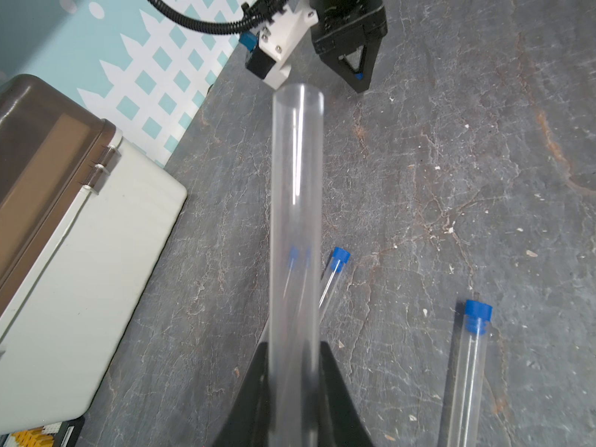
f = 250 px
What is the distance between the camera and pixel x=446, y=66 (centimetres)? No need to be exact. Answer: 30
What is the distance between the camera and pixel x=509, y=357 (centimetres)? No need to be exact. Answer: 18
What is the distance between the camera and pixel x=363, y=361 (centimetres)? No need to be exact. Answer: 21
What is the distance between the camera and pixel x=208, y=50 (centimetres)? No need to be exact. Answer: 57
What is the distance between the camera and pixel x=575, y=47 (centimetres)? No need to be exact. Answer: 25
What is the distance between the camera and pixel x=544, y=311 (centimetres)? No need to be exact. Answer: 18
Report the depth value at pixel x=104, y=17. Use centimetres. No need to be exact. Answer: 40
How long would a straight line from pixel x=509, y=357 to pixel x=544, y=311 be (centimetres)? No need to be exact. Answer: 4
